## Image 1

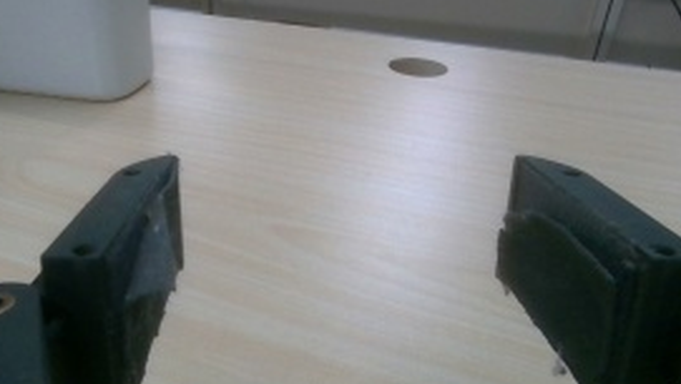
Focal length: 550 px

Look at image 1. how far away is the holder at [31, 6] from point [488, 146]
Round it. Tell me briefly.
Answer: Roughly 30 cm in a straight line.
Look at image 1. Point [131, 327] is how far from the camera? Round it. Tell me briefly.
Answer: It's 7 cm away.
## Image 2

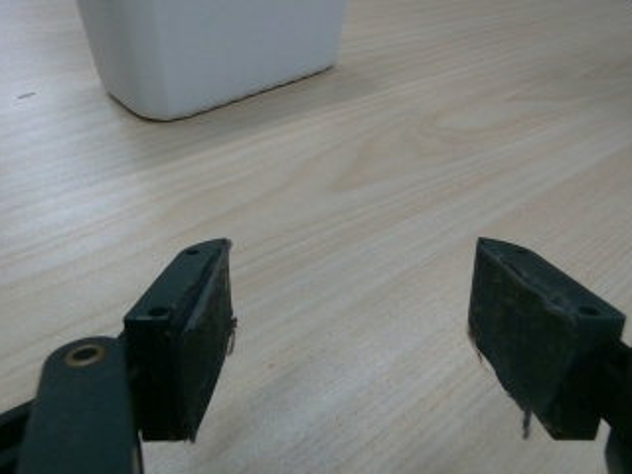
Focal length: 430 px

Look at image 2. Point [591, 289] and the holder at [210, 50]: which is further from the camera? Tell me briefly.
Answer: The holder at [210, 50] is farther.
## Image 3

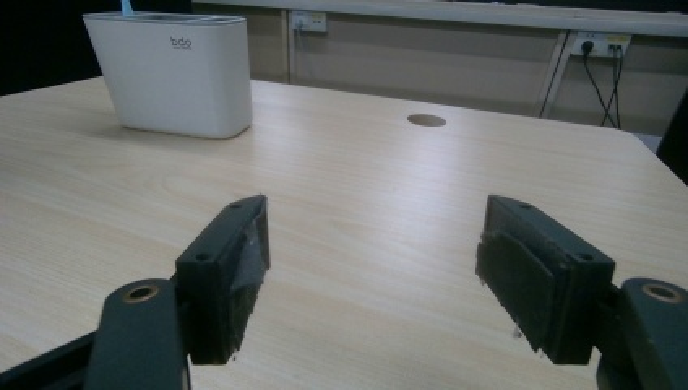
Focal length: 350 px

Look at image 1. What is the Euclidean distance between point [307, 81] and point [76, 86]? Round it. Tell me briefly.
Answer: About 17 cm, straight-line.
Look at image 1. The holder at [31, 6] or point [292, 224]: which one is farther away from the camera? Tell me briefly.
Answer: Farther: the holder at [31, 6]
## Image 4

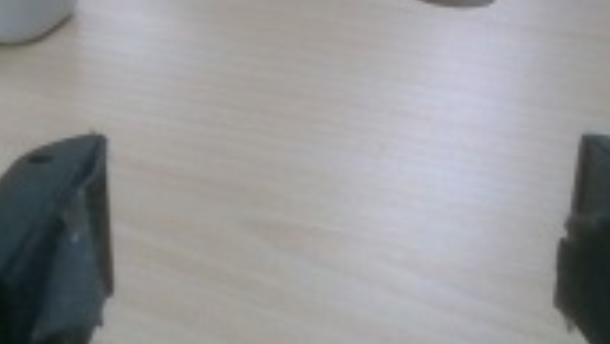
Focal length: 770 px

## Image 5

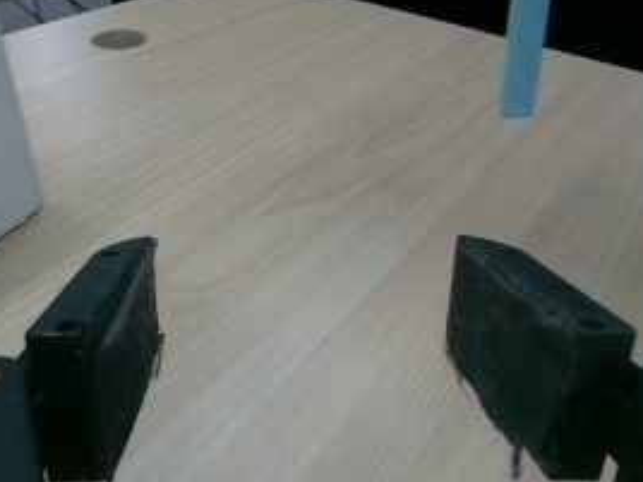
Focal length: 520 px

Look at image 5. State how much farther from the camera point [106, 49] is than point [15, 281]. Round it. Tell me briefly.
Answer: Estimated 20 cm.
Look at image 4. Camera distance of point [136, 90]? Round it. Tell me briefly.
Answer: Depth: 34 cm.
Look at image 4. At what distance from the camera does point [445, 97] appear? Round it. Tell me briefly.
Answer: Approximately 34 cm.
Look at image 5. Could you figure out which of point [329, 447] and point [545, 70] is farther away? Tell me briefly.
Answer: Point [545, 70] is further away.
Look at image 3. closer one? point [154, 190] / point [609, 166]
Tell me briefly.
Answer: The nearer one is point [154, 190].
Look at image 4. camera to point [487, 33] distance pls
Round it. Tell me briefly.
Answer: It's roughly 41 cm from the lens.
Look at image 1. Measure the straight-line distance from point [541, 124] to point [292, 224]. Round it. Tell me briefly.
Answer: The distance is about 21 cm.
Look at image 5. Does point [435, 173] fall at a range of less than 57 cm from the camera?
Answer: yes
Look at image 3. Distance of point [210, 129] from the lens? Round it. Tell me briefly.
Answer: Approximately 37 cm.
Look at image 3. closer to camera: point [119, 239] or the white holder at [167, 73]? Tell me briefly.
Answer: Point [119, 239] is nearer the lens.
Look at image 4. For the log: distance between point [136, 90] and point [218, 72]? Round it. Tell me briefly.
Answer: Roughly 4 cm.
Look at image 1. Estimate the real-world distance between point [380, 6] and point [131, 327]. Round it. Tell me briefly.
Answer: Estimated: 167 cm.
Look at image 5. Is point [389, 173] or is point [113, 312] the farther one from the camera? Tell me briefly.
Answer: Point [389, 173], I'd say.
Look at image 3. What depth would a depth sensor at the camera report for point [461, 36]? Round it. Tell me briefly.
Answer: Close to 143 cm.
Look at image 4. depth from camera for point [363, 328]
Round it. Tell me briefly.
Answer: It's roughly 22 cm from the lens.
